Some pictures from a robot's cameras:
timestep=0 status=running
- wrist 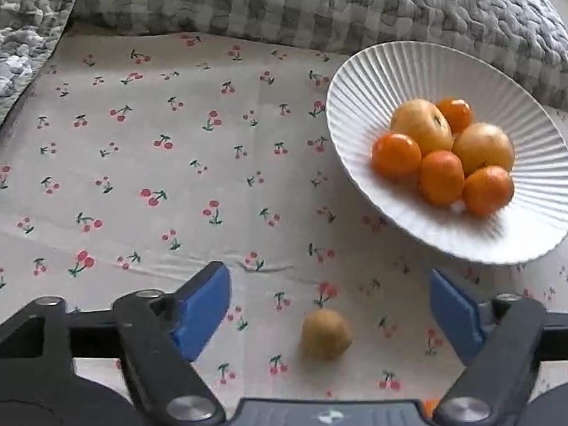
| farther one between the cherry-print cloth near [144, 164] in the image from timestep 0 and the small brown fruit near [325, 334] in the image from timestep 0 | The cherry-print cloth. |
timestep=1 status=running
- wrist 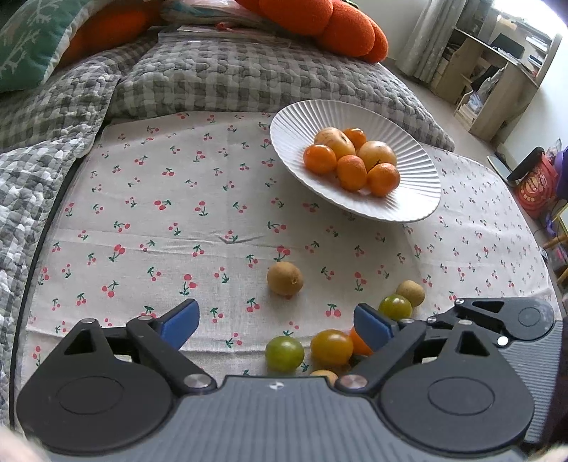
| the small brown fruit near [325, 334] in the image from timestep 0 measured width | 2.8 cm. |
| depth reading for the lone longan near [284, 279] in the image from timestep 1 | 20.5 cm. |
